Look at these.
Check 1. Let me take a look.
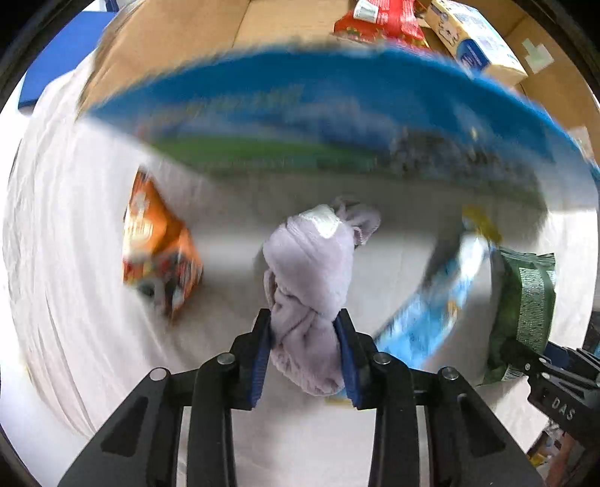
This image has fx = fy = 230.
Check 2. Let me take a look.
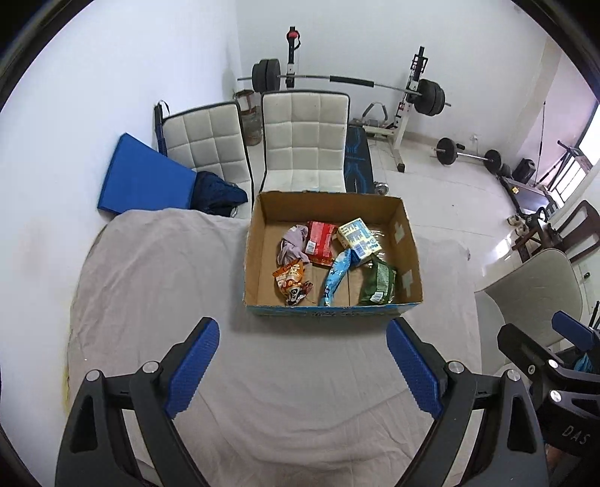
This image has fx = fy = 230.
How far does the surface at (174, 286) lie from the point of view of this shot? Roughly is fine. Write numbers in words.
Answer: Fifty-one centimetres
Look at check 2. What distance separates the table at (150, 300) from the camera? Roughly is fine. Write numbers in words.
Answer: Fifty centimetres
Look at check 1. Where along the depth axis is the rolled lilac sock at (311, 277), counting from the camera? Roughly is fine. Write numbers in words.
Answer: Eleven centimetres
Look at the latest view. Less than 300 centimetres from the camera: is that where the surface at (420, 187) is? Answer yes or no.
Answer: Yes
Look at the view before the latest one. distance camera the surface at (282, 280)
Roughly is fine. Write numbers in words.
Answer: Eleven centimetres
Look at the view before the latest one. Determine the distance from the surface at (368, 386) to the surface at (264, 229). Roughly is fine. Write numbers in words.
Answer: Thirteen centimetres
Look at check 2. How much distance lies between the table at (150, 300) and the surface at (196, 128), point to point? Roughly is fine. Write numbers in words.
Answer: Seventy-two centimetres
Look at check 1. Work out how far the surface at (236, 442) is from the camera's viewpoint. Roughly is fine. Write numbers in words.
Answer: Eighteen centimetres
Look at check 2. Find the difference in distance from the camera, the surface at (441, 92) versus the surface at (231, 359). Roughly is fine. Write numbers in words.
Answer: Sixty-six centimetres
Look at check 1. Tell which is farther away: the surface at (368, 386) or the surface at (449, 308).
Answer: The surface at (449, 308)
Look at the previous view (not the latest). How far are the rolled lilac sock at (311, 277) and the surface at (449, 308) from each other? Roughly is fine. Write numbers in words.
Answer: Fourteen centimetres
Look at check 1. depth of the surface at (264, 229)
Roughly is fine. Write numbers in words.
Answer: Seventeen centimetres
